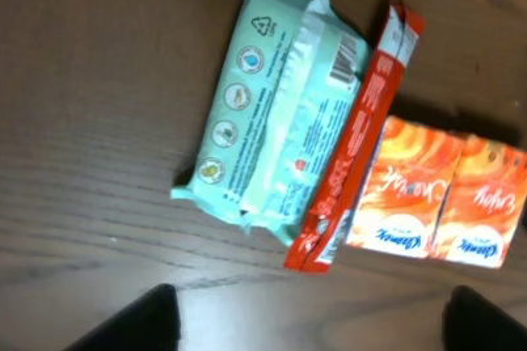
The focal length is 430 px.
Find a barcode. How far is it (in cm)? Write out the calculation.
Position in the image: (341, 72)
Edges: (340, 82), (353, 38)
Span in the image = √((353 − 340)² + (82 − 38)²) = 46 px
Real span ≈ 2.4 cm
Depth = focal length × real span ÷ span in the image = 430 × 2.4 ÷ 46 = 22.4 cm
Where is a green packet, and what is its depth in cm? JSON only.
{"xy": [274, 4], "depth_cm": 20.6}
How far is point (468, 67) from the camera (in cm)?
25.6
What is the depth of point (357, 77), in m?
0.220
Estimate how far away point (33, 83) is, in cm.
20.3
